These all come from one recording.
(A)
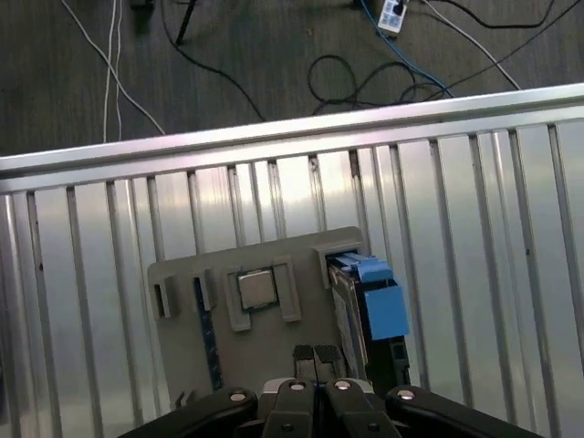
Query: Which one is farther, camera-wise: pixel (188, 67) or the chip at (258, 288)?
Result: pixel (188, 67)
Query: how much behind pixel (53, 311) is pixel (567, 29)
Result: around 34.7 in
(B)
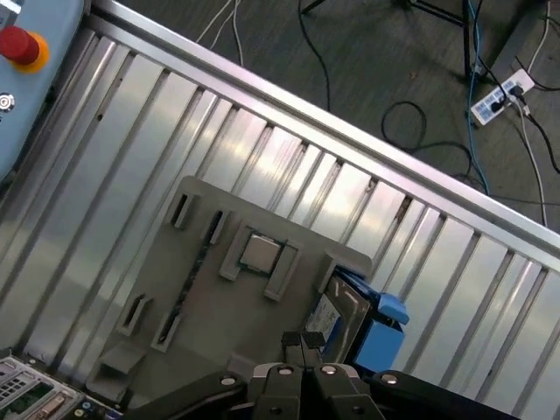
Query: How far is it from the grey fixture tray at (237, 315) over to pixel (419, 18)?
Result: around 50.2 in
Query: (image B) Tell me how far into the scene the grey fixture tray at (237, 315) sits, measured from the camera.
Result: around 13.4 in
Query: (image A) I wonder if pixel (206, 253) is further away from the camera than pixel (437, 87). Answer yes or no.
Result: no
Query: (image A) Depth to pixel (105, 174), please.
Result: around 13.8 in
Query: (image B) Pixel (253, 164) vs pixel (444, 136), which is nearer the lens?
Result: pixel (253, 164)
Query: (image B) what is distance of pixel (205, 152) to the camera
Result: around 13.9 in
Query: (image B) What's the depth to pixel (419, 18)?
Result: around 47.1 in
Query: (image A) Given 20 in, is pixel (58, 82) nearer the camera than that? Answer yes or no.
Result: no
